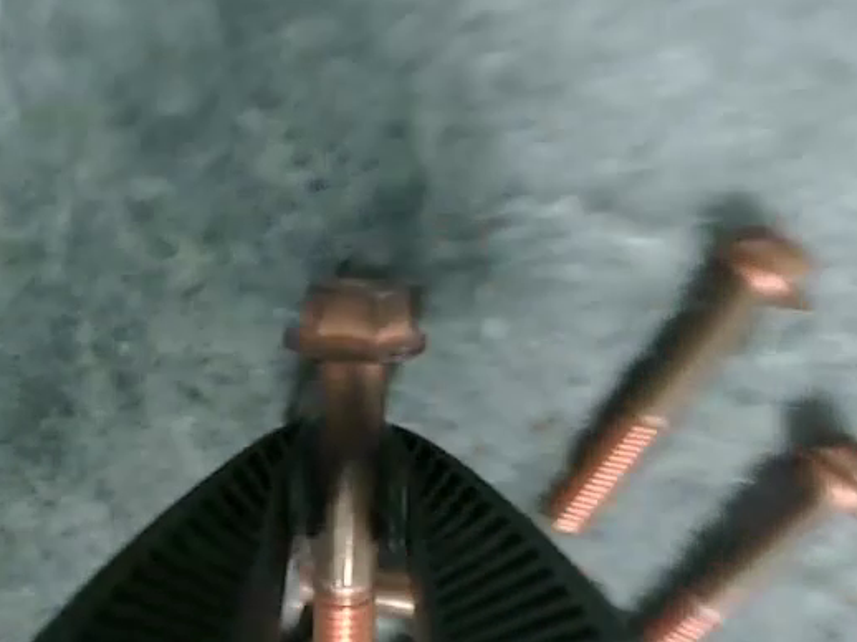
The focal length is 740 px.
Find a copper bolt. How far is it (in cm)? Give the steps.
Pixel: (763, 263)
Edge pixels: (584, 457), (797, 246)
Size in pixels = √((797 − 584)² + (457 − 246)²) = 300 px
Physical size ≈ 6.0 cm
Distance from the camera = focal length × physical size / size in pixels = 740 × 6.0 / 300 = 14.8 cm
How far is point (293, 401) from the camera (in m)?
0.152
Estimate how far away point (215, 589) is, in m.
0.088
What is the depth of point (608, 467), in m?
0.152
